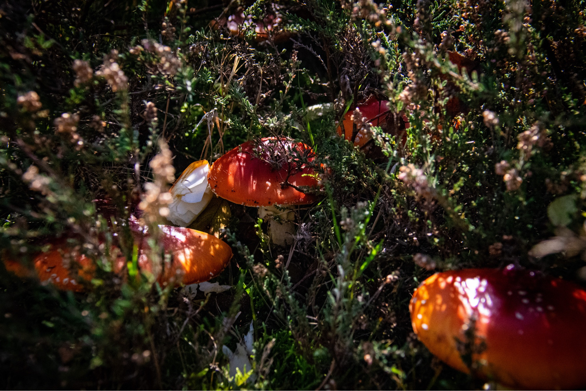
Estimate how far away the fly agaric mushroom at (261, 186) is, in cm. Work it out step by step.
Endpoints: (208, 171), (292, 242)
True size ~ 10.0 cm
Size in the image = sqrt((292 - 208)**2 + (242 - 171)**2) = 110 px
Focal length ~ 810 px
Distance = focal length * true size / size in the image = 810 * 10.0 / 110 = 73.6 cm
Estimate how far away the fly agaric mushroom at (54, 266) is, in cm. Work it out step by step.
Endpoints: (6, 257), (89, 281)
True size ~ 6.9 cm
Size in the image = sqrt((89 - 6)**2 + (281 - 257)**2) = 86 px
Distance = focal length * true size / size in the image = 810 * 6.9 / 86 = 65.0 cm
